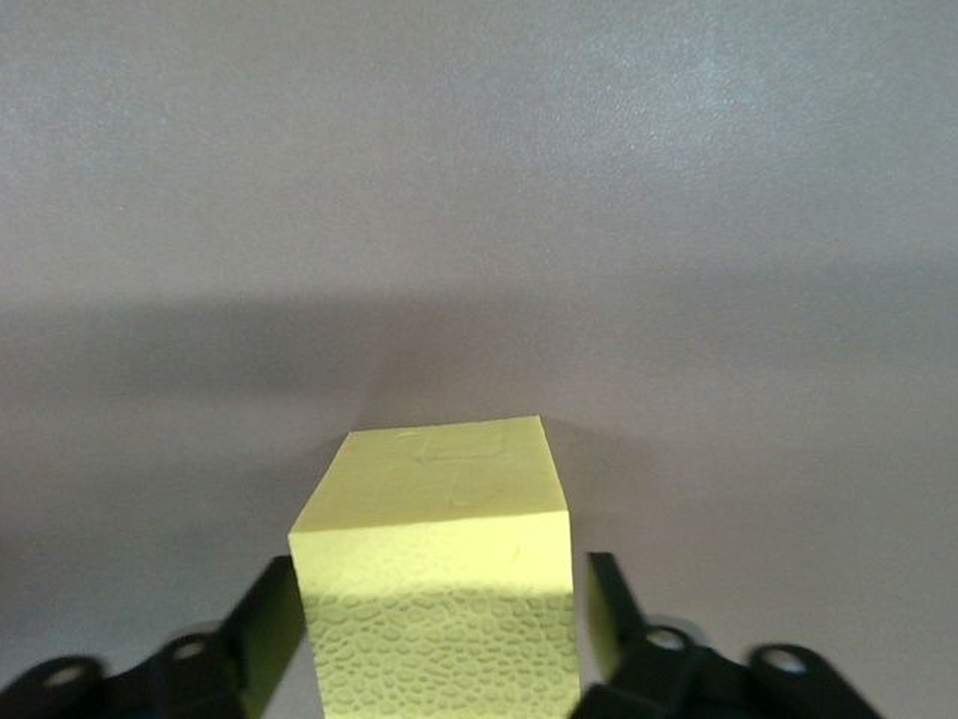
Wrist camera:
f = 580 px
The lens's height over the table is 0.17 m.
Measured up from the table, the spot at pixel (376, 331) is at 0.00 m.
